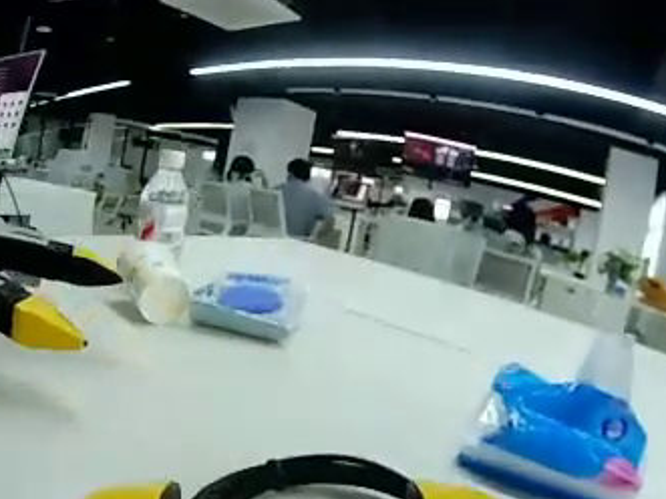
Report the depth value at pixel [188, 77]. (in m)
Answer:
5.053 m
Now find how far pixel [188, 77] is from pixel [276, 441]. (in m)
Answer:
5.663 m
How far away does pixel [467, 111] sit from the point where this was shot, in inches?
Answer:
209.4 in
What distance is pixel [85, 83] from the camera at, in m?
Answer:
4.670 m
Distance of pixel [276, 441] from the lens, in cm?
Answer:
25.4 cm
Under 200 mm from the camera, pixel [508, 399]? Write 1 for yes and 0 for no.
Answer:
0
